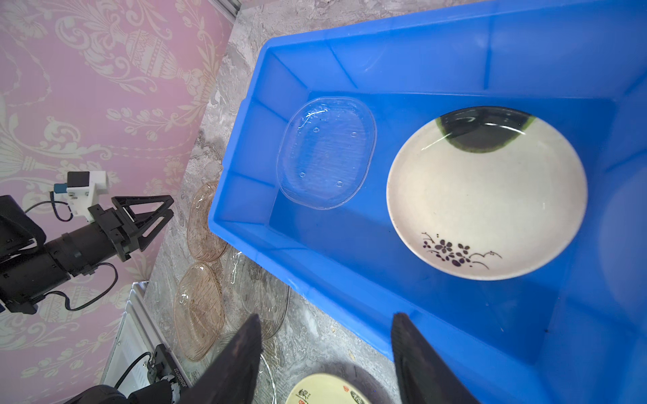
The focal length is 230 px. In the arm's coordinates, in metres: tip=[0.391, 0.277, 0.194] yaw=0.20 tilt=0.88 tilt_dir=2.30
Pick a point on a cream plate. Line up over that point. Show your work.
Cream plate: at (486, 186)
Spot straight below the gripper: (411, 291)
Gap right in the picture: about 0.077 m
Gap up in the picture: about 0.093 m
Picture right, in the arm's axes = (cos(yaw), sin(yaw)) = (cos(0.20), sin(0.20)) = (0.980, 0.199)
Picture up, in the arm's axes = (-sin(yaw), cos(yaw)) = (-0.199, 0.980)
Move = gap right * picture right + gap up * picture up = 0.077 * (0.980, 0.199) + 0.093 * (-0.199, 0.980) = (0.057, 0.106) m
Target = tip + move = (0.391, 0.277) + (0.057, 0.106) = (0.448, 0.383) m
Distance to move = sqrt(0.057^2 + 0.106^2) = 0.120 m
Lined up before the move (within 0.02 m)? 0.120 >= 0.02, so no
